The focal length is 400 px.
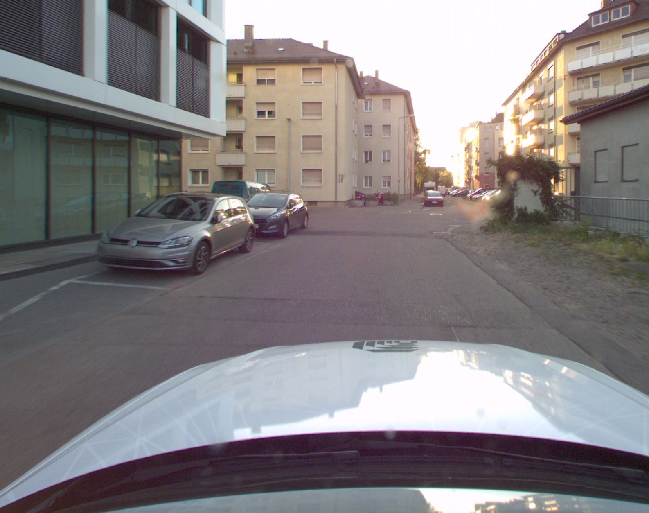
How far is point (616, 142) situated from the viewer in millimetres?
10559

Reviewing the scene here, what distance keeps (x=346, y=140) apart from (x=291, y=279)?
27219mm

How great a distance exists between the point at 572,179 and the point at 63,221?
58.6 ft

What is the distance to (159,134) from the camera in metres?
13.5

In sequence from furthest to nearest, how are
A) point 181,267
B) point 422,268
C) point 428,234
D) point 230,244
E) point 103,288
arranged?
point 428,234 → point 230,244 → point 422,268 → point 181,267 → point 103,288

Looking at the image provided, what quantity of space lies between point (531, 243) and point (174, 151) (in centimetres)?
4960

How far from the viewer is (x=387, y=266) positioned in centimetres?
848

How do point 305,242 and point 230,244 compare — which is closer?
point 230,244

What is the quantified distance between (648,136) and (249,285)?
1061 cm

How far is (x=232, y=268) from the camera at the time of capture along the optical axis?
28.0ft

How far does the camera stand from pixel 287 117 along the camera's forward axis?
32093 mm

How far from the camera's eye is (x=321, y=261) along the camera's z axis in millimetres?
9137

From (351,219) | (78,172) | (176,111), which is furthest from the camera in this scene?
(78,172)

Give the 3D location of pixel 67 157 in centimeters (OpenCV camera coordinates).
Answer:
(-2480, -983, 4176)

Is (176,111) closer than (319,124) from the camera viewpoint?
Yes

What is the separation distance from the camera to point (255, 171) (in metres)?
33.4

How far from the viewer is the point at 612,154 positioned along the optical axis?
10.8 meters

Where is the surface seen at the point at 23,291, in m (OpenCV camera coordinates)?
(-4.36, 0.43, 6.72)

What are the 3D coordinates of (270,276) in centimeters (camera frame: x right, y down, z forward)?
(-93, 34, 761)

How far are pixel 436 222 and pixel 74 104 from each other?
47.1 ft

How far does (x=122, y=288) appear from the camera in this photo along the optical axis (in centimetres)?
710

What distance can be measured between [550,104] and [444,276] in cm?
4102

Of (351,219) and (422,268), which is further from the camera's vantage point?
(351,219)
